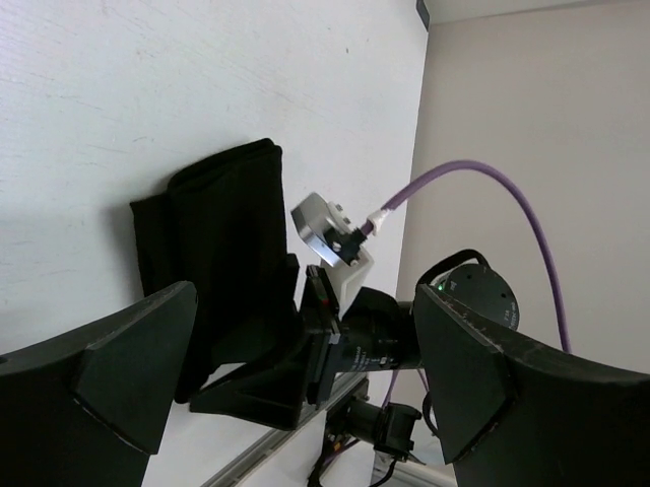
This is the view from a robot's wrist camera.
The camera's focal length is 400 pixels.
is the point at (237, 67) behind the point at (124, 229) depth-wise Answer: yes
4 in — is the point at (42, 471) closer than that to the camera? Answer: yes
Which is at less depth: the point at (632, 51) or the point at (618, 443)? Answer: point at (618, 443)
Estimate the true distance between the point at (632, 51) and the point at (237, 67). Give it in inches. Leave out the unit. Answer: 29.2
